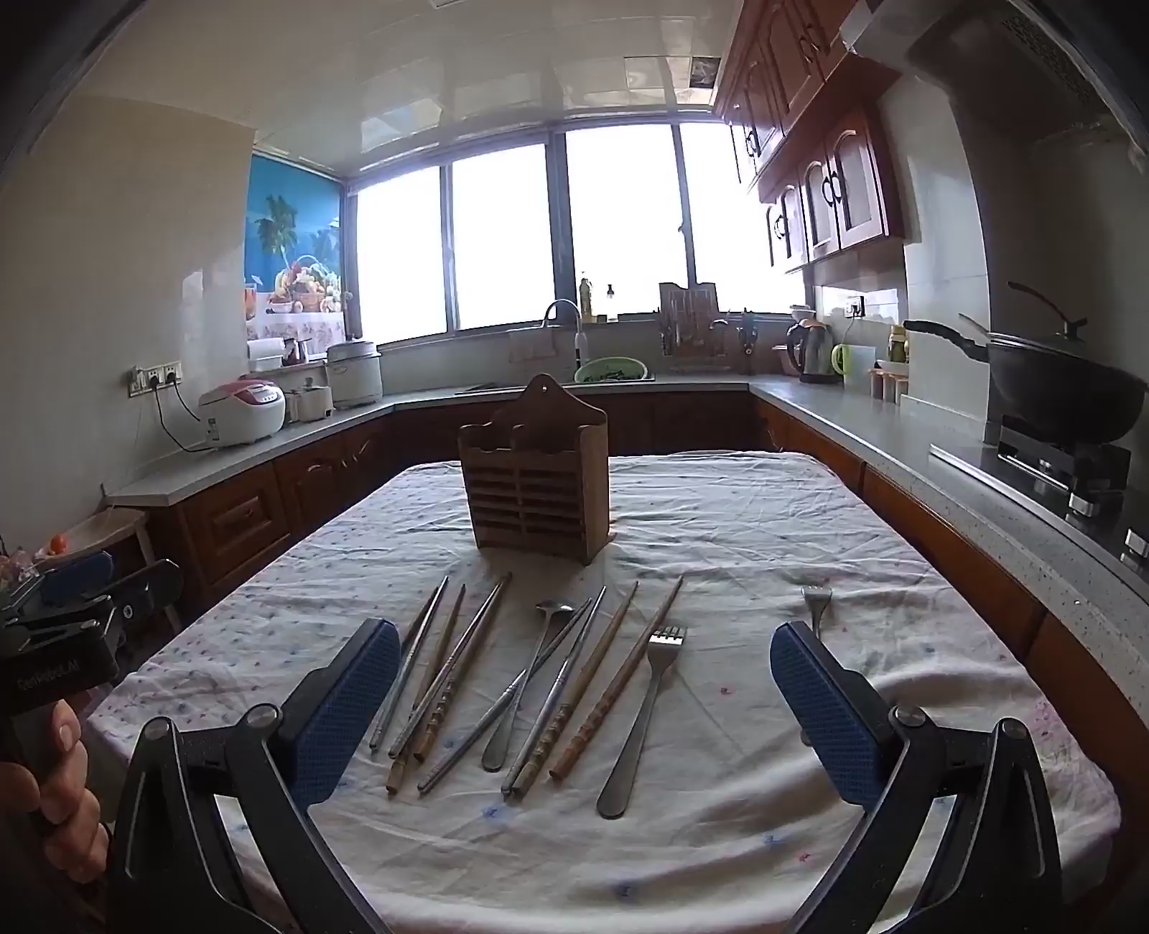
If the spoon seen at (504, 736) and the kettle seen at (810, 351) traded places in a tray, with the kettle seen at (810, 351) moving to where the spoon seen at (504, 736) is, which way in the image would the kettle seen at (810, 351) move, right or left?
left
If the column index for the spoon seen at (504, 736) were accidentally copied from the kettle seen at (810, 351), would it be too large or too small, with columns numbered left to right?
too large
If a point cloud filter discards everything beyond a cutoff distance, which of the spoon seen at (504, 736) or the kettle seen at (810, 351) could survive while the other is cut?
the spoon
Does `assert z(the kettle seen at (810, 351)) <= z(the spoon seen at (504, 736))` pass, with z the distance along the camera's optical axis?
no
